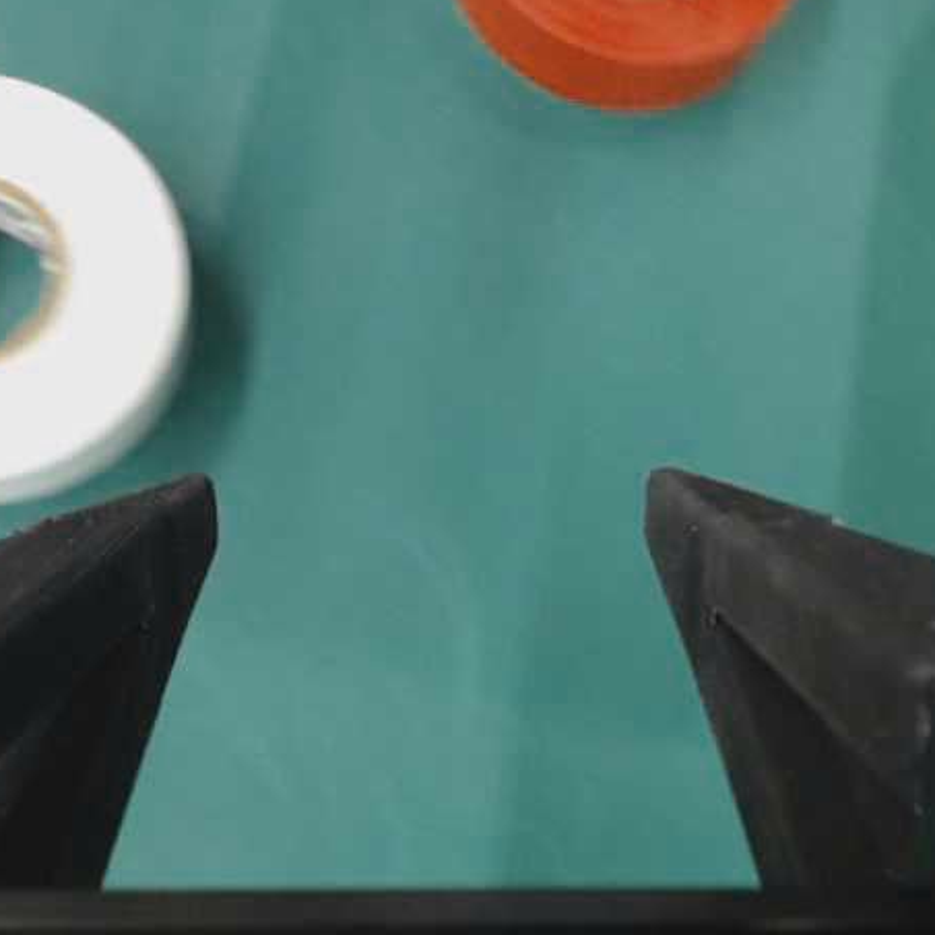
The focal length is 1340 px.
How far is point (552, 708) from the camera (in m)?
0.25
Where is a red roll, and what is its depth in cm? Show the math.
Pixel: (611, 36)
Edges: (475, 27), (770, 27)
Span in the image = 770 - 475 = 295 px
Physical span ≈ 5.9 cm
Depth = focal length × physical span / span in the image = 1340 × 5.9 / 295 = 26.8 cm
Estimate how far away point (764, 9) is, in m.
0.27
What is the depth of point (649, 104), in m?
0.28
